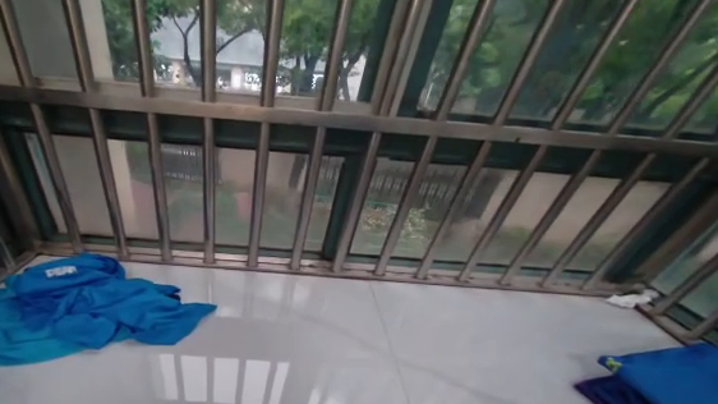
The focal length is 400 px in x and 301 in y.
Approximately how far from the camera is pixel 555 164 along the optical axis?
929 mm

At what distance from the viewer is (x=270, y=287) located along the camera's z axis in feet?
3.118

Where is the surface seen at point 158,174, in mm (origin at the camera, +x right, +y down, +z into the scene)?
(-388, -77, 764)

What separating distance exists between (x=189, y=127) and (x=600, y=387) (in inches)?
36.72

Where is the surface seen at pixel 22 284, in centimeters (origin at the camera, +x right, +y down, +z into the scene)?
(-55.4, 16.2, 54.6)

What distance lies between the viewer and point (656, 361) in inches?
27.31

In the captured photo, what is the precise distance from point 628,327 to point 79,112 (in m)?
1.345

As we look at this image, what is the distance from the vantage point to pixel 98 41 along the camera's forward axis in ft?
6.344

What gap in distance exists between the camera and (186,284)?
2.927 feet

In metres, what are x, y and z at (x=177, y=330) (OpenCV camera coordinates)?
(-0.303, 0.277, 0.590)

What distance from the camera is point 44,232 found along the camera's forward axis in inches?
33.60

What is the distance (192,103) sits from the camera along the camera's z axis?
0.721 meters

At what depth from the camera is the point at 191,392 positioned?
1.149 metres

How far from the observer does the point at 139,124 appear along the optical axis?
28.57 inches
